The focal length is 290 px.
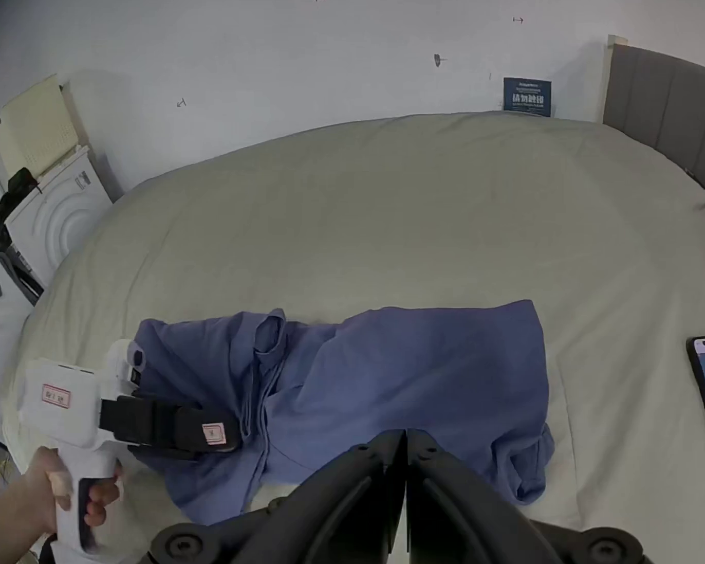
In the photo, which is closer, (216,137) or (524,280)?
(524,280)

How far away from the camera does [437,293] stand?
0.934 ft

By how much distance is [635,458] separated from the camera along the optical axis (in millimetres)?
120

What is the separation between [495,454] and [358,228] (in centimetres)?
32.0

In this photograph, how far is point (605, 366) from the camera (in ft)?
0.593

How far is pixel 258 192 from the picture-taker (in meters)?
0.580

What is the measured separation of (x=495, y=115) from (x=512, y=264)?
69.2 cm

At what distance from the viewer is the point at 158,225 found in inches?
24.83

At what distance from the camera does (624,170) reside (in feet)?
1.211

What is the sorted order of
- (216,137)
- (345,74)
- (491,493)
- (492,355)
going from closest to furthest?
(491,493) → (492,355) → (345,74) → (216,137)

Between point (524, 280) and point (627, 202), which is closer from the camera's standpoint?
point (524, 280)

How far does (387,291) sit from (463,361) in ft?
0.440

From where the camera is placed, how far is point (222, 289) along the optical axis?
37.0 cm

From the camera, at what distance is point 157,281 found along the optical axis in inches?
17.03

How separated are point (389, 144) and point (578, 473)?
0.679 metres

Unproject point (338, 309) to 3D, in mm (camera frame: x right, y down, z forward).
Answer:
(-15, 28, 301)

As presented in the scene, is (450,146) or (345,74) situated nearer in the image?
(450,146)

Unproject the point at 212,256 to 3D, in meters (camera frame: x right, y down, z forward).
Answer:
(-0.223, -0.043, 0.436)

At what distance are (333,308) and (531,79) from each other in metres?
1.011

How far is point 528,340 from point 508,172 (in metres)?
0.372

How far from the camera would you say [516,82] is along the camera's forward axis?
0.726m

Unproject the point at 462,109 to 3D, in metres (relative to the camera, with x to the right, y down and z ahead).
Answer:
(0.346, -0.597, 0.841)

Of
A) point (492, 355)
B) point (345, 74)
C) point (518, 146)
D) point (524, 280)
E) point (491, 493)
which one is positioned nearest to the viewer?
point (491, 493)
